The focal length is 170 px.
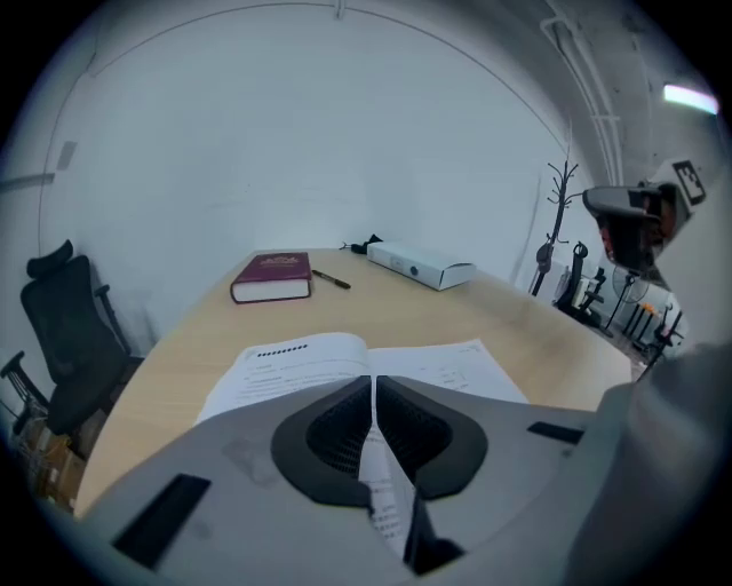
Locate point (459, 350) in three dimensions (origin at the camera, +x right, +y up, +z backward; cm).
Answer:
(12.4, -8.1, -21.4)

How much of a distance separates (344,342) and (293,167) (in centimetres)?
72.9

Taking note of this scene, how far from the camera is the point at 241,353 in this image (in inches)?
7.32

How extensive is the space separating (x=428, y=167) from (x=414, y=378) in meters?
0.948

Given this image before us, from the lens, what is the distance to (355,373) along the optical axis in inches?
6.63

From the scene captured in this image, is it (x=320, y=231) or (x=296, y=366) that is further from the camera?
(x=320, y=231)

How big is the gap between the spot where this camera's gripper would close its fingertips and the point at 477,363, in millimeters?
163

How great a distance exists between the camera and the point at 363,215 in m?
0.760

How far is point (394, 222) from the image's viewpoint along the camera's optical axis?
0.818 metres

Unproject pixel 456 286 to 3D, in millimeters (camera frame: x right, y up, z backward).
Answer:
(260, 16, -475)

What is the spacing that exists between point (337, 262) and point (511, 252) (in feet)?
4.893

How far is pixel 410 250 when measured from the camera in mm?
573

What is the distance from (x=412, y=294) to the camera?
1.303ft

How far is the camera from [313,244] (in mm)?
749

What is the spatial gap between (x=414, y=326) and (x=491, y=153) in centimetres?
126.5

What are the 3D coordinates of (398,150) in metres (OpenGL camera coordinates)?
(0.140, 0.657, -0.661)

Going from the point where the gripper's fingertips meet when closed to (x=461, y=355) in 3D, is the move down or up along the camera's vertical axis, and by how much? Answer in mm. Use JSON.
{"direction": "down", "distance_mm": 31}

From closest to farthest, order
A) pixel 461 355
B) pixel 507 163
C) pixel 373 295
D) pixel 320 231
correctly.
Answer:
pixel 461 355 < pixel 373 295 < pixel 320 231 < pixel 507 163

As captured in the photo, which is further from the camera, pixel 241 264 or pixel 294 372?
pixel 241 264

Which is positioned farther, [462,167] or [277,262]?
[462,167]

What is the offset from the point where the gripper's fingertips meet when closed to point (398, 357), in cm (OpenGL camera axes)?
(2.8, -2.5, -8.8)

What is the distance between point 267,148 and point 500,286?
1.034m

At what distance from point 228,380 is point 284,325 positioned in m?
0.115

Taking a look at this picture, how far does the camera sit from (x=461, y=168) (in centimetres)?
77.7

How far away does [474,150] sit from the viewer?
0.743 metres

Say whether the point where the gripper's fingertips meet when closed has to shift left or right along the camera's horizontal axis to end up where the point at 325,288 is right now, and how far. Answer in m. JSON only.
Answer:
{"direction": "left", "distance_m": 0.105}

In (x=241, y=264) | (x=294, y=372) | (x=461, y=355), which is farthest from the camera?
(x=241, y=264)
